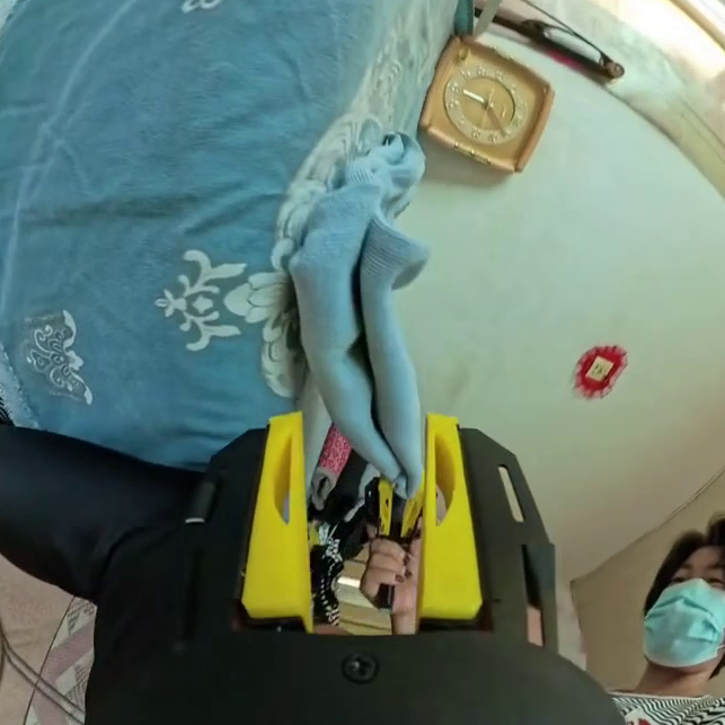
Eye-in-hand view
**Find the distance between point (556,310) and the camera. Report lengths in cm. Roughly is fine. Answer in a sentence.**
It's 135 cm away.

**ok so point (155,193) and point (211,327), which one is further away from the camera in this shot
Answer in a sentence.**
Point (211,327) is more distant.

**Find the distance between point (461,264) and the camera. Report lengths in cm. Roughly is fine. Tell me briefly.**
Looks like 132 cm.

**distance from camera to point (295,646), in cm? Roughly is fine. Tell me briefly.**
4 cm.

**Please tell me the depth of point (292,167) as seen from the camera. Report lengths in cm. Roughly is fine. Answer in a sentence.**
The camera is 16 cm from point (292,167).

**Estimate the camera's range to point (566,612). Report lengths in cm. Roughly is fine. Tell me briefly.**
Maybe 188 cm.

